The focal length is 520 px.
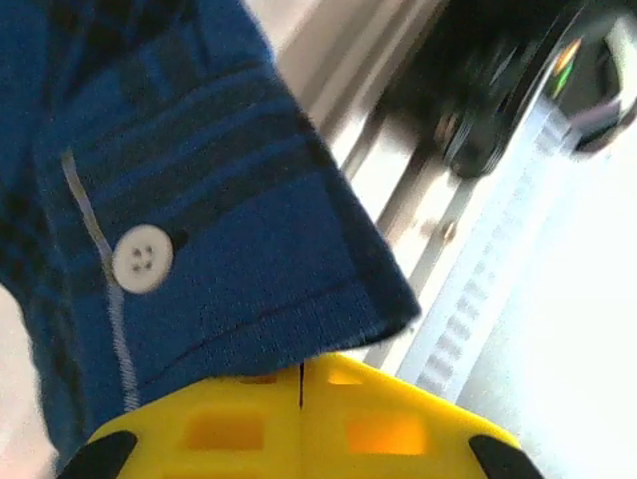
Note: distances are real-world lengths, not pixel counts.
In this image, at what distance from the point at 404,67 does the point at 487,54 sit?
0.050m

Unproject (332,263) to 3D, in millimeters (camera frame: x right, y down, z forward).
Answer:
(2, 4, 82)

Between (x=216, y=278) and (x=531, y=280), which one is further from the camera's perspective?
(x=531, y=280)

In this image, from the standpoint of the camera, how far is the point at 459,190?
0.273 meters

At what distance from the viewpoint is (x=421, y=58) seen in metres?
0.256

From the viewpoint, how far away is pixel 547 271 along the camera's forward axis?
0.303 meters

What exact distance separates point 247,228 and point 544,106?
272mm

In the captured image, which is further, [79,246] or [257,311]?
[79,246]

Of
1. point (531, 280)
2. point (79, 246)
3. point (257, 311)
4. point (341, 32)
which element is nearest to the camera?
point (257, 311)

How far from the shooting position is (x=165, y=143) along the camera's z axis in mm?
102

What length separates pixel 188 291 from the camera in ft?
0.296

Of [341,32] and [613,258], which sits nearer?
[341,32]

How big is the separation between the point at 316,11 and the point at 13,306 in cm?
17.8

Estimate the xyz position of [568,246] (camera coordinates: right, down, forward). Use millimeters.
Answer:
(146, 4, 310)

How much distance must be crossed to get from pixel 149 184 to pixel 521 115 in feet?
0.774

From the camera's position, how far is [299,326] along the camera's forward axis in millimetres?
80

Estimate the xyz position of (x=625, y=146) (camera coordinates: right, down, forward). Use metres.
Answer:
(0.196, -0.060, 0.336)

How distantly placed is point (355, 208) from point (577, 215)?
0.275 meters

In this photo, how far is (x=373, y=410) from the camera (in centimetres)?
7.3

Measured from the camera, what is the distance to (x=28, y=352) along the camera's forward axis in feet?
0.613

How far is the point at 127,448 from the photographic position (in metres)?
0.062

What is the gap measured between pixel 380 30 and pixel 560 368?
213mm

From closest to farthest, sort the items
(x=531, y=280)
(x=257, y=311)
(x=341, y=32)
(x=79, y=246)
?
1. (x=257, y=311)
2. (x=79, y=246)
3. (x=341, y=32)
4. (x=531, y=280)
